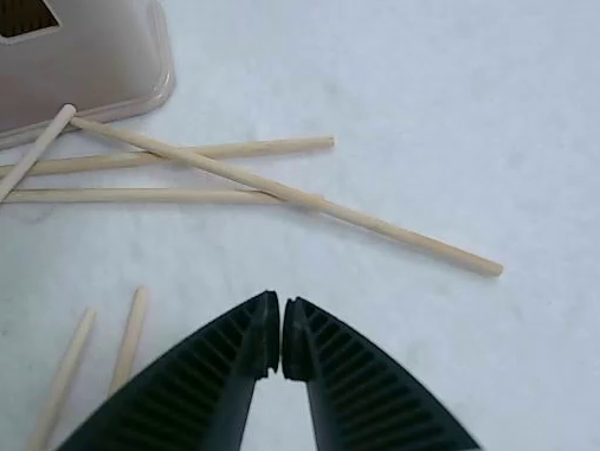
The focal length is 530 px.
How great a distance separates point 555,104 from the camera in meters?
0.229

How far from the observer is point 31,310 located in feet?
0.720

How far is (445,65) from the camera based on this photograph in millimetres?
244

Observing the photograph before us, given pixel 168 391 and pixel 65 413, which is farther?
pixel 65 413

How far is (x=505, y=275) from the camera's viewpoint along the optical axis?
7.93 inches

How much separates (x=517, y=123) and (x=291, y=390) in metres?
0.145

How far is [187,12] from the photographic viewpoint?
0.277m

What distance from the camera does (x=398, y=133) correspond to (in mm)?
233

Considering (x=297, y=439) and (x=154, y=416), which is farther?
(x=297, y=439)

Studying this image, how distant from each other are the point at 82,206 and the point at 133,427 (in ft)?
0.553

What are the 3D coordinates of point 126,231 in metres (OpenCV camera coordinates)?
(-0.074, 0.003, 0.230)

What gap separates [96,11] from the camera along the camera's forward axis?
0.200 meters

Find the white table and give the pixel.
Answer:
[490,68]

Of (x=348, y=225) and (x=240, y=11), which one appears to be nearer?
(x=348, y=225)

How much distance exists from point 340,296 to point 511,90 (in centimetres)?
11.9

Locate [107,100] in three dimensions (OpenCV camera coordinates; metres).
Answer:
(-0.085, -0.055, 0.241)

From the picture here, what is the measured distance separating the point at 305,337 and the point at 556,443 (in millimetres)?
113

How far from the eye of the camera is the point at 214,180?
0.235 m
